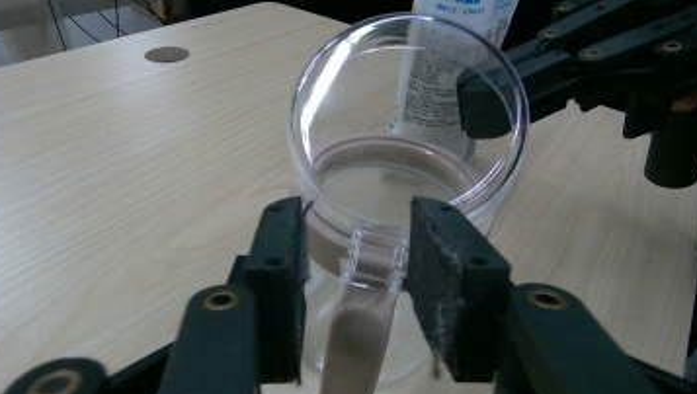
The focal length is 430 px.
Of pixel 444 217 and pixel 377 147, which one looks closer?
pixel 444 217

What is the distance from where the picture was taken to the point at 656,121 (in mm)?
166

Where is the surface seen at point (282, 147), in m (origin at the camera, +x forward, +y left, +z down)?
(0.346, 0.055, -0.041)

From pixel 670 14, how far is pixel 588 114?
284mm

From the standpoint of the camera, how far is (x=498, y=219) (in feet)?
0.987

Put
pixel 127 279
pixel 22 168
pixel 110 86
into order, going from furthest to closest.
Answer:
pixel 110 86
pixel 22 168
pixel 127 279

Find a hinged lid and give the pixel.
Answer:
(409, 92)

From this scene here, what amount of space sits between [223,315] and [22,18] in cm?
135.7

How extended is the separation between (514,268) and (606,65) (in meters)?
0.146

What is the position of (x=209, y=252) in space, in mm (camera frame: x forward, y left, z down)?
(251, 84, 34)

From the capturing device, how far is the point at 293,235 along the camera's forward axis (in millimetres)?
87

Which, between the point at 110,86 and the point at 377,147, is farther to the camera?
the point at 110,86

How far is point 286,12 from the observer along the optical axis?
0.625 m

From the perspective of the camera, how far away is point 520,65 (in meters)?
0.174

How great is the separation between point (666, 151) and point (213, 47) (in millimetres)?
448

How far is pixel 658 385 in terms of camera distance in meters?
0.065

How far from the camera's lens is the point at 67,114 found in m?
0.354

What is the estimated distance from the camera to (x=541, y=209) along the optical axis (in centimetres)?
31.4
